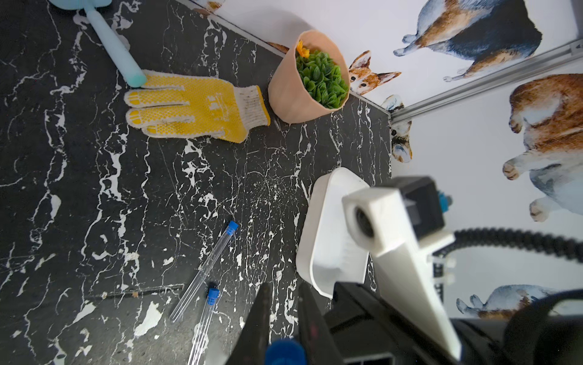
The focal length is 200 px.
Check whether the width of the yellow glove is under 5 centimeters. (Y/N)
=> N
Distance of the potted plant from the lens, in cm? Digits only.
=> 37.5
